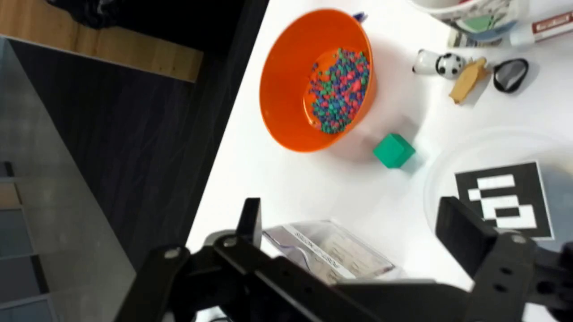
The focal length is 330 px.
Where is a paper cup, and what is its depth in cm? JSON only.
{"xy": [482, 18], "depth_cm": 26.3}
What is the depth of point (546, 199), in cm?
23.7
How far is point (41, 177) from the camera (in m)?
4.27
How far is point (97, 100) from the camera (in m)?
3.21
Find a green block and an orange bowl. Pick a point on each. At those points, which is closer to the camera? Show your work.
Green block: pixel (395, 150), depth ~ 36.2 cm
Orange bowl: pixel (325, 30), depth ~ 41.7 cm
Comparison: 36.2 < 41.7
Answer: green block
